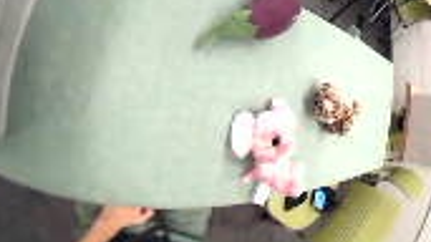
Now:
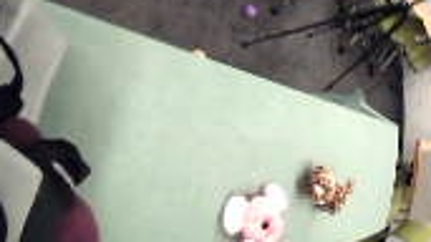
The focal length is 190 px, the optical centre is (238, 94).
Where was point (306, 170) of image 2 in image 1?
[312, 87]
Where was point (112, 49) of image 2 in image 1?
out of view
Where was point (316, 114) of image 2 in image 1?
[319, 34]
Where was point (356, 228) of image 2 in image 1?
[356, 161]
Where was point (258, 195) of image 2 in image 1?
[266, 110]
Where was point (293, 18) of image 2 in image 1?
out of view
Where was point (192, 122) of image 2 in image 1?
[196, 26]
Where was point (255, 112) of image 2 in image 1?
hidden
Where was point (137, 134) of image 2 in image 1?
[135, 39]
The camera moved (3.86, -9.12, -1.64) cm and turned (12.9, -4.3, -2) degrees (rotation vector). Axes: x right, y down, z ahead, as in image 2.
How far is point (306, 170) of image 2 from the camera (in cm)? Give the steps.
Match in image 1: (312, 87)
Lens distortion: too large to triangulate
Estimated depth ~ 42.3 cm
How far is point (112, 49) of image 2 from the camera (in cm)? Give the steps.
Match in image 1: out of view, so can't triangulate
Estimated depth ~ 28.4 cm
